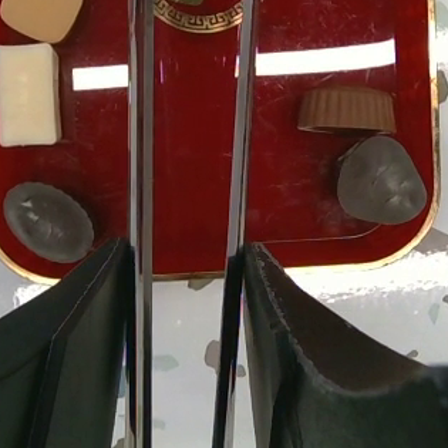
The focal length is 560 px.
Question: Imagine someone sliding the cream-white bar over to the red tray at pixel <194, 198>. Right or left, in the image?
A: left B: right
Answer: B

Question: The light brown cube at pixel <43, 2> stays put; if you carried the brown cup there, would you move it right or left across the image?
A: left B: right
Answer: A

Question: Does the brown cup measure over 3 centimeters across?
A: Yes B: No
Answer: B

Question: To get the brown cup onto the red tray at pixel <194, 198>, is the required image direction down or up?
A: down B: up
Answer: A

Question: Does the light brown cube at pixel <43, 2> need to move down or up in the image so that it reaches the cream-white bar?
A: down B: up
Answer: A

